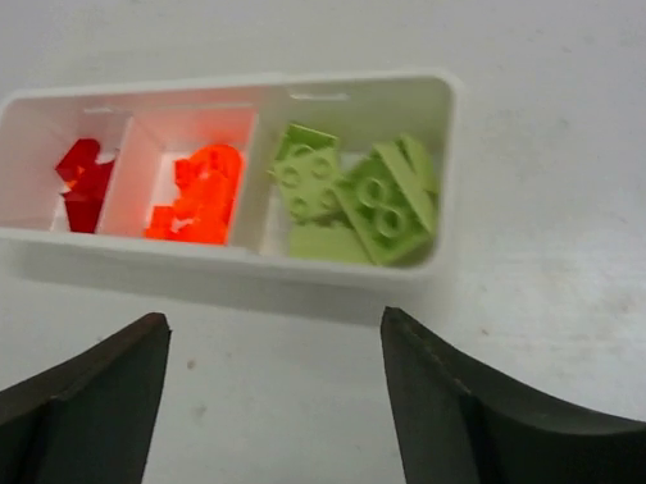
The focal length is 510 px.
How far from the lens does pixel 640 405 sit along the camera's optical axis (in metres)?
0.222

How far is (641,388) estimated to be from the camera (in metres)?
0.224

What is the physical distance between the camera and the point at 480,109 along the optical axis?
0.936ft

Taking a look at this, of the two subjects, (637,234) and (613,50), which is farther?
(613,50)

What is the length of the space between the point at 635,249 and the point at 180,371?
0.244m

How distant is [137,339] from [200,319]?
18.3 centimetres

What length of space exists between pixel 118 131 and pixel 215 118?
3.17 inches

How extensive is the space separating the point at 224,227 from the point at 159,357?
6.31 inches

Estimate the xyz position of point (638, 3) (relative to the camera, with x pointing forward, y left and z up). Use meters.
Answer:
(0.278, -0.166, 0.126)

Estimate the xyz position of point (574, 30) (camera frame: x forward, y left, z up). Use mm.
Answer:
(284, -136, 115)

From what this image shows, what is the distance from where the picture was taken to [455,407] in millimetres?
81

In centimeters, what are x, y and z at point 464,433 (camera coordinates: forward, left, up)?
(7.7, -2.1, -2.9)

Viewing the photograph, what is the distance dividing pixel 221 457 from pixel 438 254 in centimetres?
16.2

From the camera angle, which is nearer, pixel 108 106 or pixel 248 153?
pixel 248 153

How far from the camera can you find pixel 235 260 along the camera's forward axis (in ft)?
0.751

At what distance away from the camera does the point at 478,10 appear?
1.000ft

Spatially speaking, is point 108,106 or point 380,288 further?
point 108,106

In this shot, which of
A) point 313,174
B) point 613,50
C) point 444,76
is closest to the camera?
point 444,76

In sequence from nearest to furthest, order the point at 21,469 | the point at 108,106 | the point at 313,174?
1. the point at 21,469
2. the point at 313,174
3. the point at 108,106

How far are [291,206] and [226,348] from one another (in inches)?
3.67

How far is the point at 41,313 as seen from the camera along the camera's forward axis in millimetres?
332

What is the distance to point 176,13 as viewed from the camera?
381 mm

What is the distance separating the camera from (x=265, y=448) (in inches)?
10.29
